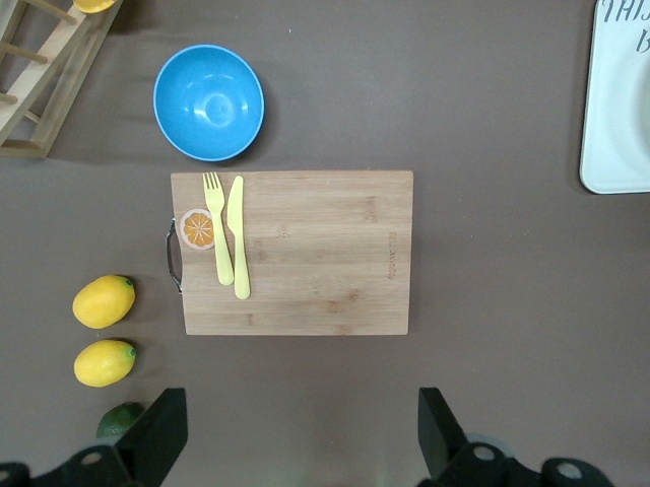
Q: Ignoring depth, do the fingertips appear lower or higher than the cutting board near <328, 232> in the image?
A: Lower
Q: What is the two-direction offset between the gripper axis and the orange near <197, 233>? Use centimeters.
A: 17.2 centimeters left and 4.8 centimeters up
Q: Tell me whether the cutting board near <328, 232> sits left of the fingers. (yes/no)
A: No
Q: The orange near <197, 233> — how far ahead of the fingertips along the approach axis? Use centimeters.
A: Approximately 38.8 centimeters
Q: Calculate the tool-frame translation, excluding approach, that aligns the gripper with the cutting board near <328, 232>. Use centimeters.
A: 1.0 centimeters right and 4.9 centimeters up
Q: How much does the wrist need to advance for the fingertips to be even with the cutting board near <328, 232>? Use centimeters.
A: Approximately 38.9 centimeters
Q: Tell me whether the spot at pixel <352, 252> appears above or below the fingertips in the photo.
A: Above
